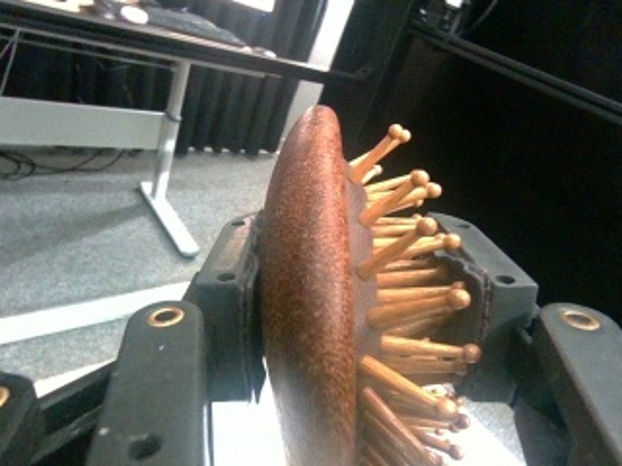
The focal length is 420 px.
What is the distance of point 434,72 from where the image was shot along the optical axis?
4.241 ft

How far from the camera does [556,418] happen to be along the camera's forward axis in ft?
0.227

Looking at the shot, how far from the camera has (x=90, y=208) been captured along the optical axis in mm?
1607

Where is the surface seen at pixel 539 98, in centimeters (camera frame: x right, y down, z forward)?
(57.6, -34.1, 106.3)

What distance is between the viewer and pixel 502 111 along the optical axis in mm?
1139

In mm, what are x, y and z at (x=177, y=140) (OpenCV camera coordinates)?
(-701, -486, 2200)

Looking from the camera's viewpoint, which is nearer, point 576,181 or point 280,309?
point 280,309

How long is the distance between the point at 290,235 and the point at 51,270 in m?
1.457

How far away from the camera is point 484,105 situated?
117.6 cm

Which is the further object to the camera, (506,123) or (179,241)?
(179,241)

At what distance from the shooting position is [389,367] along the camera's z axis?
88 mm

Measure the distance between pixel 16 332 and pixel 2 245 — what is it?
1.237 ft

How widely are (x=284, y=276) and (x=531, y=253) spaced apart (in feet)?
3.847

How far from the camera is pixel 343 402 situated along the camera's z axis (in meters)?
0.071

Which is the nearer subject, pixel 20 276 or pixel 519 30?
pixel 519 30

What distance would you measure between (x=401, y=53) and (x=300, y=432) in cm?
135.4

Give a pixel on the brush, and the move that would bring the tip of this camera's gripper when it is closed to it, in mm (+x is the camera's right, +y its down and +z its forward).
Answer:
(323, 321), offset (-7, 9, -39)

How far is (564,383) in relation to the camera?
6.2 centimetres
